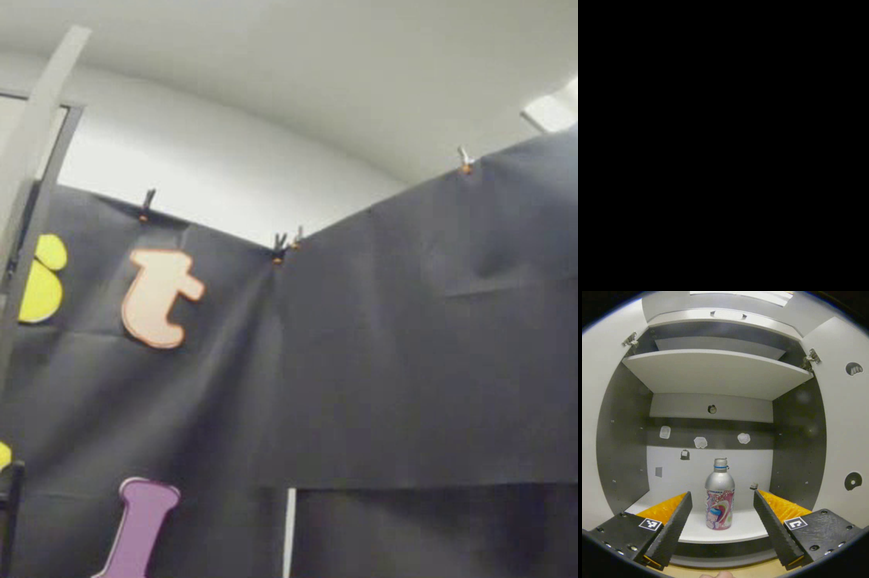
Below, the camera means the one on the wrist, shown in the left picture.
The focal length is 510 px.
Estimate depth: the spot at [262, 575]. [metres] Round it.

0.92m

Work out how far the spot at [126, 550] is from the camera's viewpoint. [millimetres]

815mm

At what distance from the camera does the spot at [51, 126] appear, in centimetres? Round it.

57cm

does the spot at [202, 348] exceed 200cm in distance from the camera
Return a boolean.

false

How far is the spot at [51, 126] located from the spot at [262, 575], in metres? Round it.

1.07m

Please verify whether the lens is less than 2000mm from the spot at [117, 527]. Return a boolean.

true

